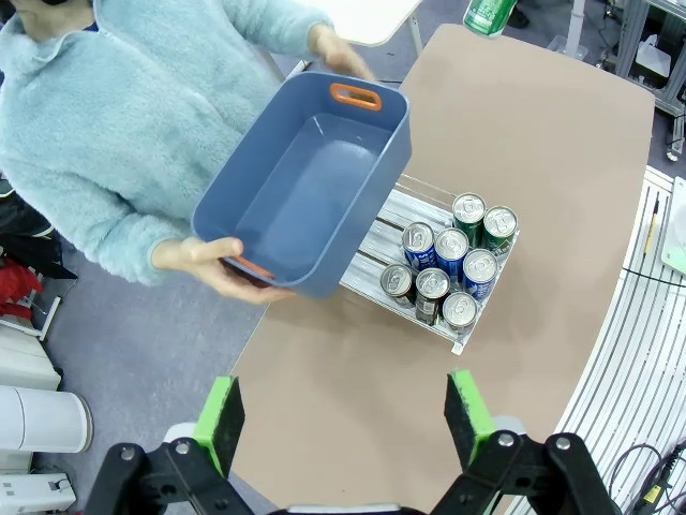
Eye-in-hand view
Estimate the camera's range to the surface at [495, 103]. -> 76.6 cm
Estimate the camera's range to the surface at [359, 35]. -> 95.2 cm
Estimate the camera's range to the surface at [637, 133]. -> 65.1 cm
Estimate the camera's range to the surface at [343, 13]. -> 100.1 cm
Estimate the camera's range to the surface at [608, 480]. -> 58.1 cm
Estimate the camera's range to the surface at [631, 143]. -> 65.0 cm
